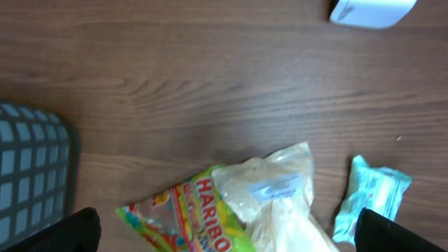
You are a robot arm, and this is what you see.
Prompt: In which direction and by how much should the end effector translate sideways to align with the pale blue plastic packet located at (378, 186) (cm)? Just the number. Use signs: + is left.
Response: -20.4

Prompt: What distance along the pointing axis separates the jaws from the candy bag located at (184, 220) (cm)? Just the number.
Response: 17.5

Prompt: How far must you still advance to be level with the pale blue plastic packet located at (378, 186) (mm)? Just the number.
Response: 191

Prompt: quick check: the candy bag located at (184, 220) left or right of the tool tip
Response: left

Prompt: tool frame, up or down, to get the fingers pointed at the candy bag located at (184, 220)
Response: down

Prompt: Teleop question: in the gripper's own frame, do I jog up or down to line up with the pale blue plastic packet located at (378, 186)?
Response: down

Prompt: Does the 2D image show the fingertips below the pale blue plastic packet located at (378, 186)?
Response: yes

